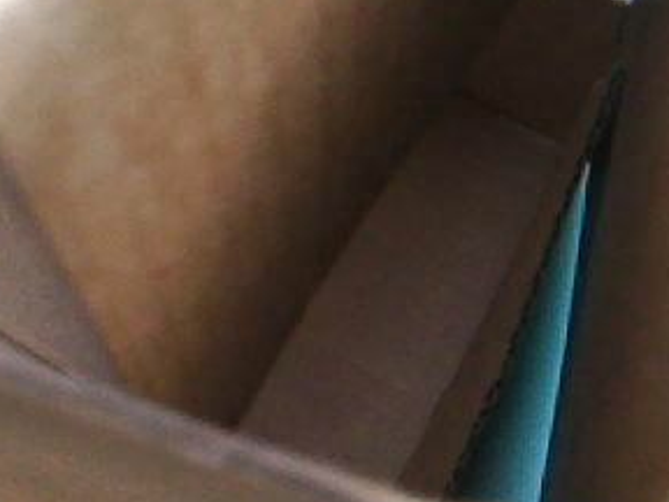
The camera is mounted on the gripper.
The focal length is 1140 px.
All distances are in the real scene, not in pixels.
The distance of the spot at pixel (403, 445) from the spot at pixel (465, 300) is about 3.4 cm.
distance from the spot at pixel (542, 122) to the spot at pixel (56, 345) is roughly 12.0 cm
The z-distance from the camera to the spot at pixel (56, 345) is 25.8 cm.
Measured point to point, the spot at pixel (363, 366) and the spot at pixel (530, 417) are 3.6 cm apart.
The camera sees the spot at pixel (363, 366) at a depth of 25.5 cm.
